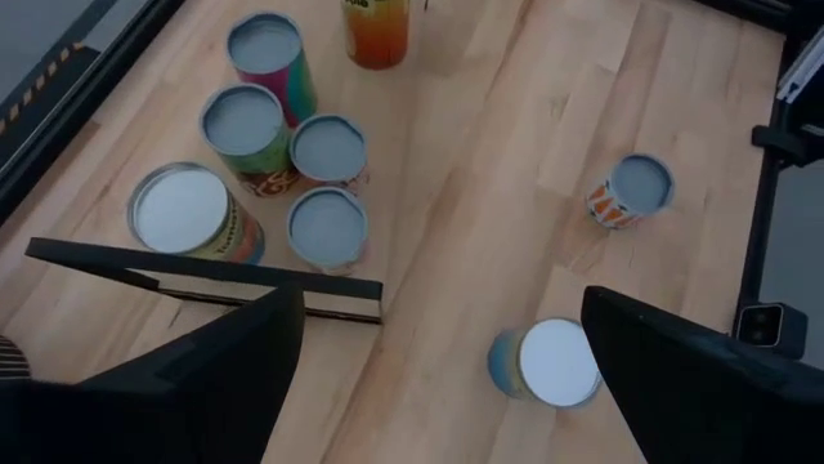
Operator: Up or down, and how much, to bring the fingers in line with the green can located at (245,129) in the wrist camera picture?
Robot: up: 23mm
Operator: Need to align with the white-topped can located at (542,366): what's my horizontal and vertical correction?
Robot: right: 86mm and down: 145mm
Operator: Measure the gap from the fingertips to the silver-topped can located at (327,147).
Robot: 274mm
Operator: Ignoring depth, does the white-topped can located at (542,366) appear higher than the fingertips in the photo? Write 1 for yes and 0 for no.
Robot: 0
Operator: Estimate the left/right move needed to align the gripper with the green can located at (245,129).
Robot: left: 143mm
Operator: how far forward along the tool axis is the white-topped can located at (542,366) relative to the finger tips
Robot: 166mm
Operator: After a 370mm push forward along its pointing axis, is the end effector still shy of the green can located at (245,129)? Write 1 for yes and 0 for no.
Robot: 0
